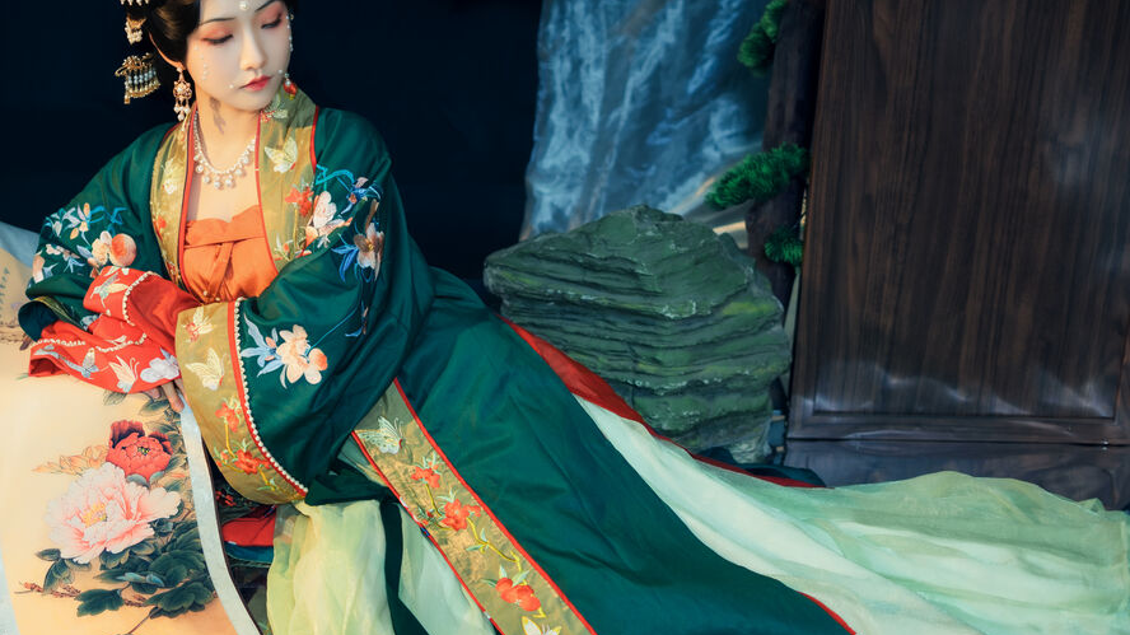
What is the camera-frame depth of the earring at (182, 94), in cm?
251.0
